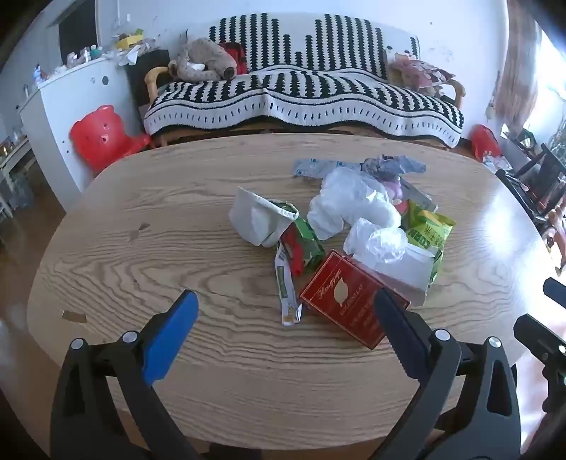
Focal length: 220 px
Distance of the oval wooden table at <142, 269> from the lens? Answer: Roughly 9.4 inches.
From the camera's viewpoint, is the spot at pixel <128, 265> closer in than the black-and-white striped cover at <304, 96>? Answer: Yes.
What distance is there between the black-and-white striped cover at <304, 96> and the green popcorn bag at <430, 232>? Answer: Roughly 32.3 inches.
What's the 3D distance the torn white carton at <260, 221> to the spot at pixel <236, 321>? Answer: Roughly 4.1 inches.
Is the spot at pixel <316, 307> at less than 20 inches from the camera? Answer: Yes.
What is the direct line distance between the oval wooden table at <142, 269> and the green-red wrapper at <302, 248>? Answer: Roughly 8.3 inches.
